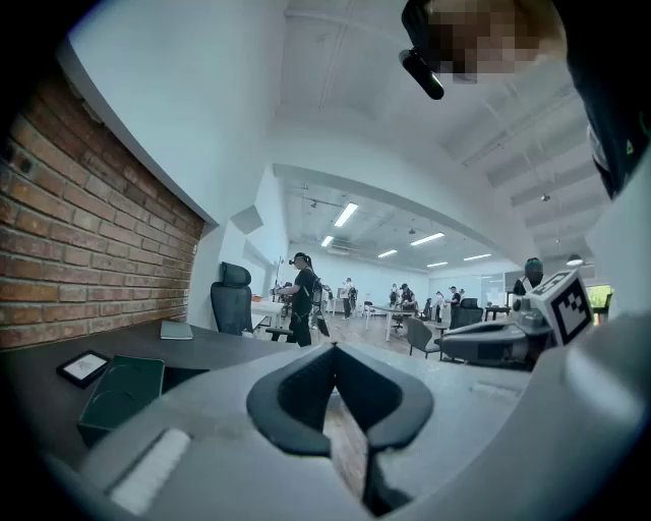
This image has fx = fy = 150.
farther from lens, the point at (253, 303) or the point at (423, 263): the point at (423, 263)
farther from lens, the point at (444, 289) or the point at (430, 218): the point at (444, 289)
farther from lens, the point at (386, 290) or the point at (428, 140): the point at (386, 290)
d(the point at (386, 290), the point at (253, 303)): 4.4m
